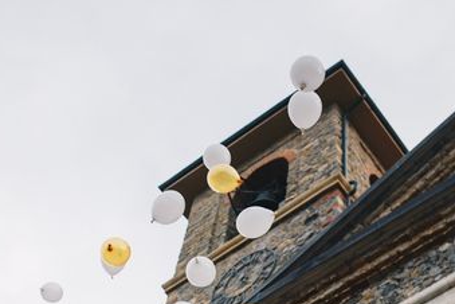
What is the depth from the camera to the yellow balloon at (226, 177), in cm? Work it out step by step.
Opposite edges: (206, 179), (241, 179)
Physical size parallel to the image plane ≈ 29.2 cm
Size in pixels = 241 − 206 = 35 px
Focal length ≈ 880 px
Distance = focal length × physical size / size in pixels = 880 × 29.2 / 35 = 734.2 cm
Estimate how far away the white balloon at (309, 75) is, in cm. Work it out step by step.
Opposite edges: (307, 55), (307, 90)
Physical size parallel to the image plane ≈ 30.2 cm
Size in pixels = 90 − 55 = 35 px
Distance = focal length × physical size / size in pixels = 880 × 30.2 / 35 = 759.3 cm
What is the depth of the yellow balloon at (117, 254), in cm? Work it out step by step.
Opposite edges: (100, 252), (131, 252)
Physical size parallel to the image plane ≈ 27.0 cm
Size in pixels = 131 − 100 = 31 px
Distance = focal length × physical size / size in pixels = 880 × 27.0 / 31 = 766.5 cm
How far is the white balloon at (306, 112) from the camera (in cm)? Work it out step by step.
Opposite edges: (304, 90), (304, 130)
Physical size parallel to the image plane ≈ 34.4 cm
Size in pixels = 130 − 90 = 40 px
Distance = focal length × physical size / size in pixels = 880 × 34.4 / 40 = 756.8 cm
